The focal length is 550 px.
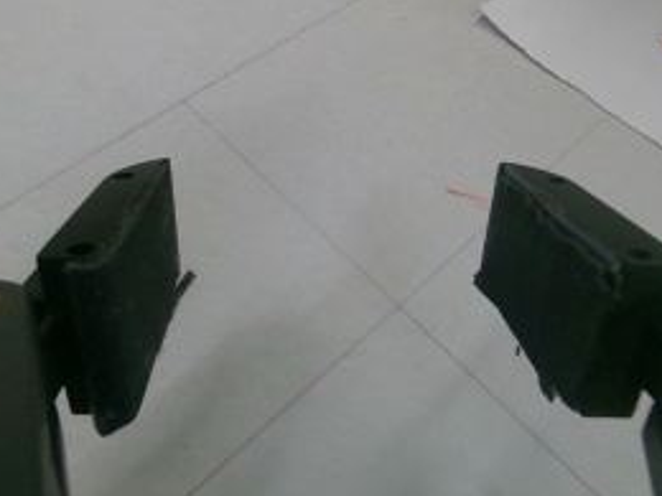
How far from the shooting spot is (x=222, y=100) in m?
0.169

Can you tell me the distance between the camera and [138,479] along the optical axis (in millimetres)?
114

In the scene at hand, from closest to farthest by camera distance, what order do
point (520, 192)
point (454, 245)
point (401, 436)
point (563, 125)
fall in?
1. point (520, 192)
2. point (401, 436)
3. point (454, 245)
4. point (563, 125)

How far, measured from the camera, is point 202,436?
120 mm

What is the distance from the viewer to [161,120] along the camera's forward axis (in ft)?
0.534

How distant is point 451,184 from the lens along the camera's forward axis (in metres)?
0.162

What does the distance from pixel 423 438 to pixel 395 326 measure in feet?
0.089

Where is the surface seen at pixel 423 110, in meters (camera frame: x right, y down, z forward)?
(0.029, -0.043, 0.176)

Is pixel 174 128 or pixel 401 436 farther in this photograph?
pixel 174 128

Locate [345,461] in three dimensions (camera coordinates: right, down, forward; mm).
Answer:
(3, 47, 121)

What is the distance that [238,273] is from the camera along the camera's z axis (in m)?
0.141

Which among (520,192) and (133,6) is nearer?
(520,192)

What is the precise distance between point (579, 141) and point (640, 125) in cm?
2.3

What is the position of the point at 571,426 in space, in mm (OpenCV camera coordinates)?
(55, 41, 131)

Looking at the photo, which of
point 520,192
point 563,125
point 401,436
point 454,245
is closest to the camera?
point 520,192

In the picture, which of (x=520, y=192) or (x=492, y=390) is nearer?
(x=520, y=192)

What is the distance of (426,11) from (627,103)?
7.4 cm

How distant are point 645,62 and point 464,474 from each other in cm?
15.7

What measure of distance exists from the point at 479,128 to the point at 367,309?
7.3cm

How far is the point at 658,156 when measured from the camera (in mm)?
176

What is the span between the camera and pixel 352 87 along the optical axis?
17.8 centimetres

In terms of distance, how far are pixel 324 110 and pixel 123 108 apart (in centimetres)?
6.1

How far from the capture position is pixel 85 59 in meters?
0.172
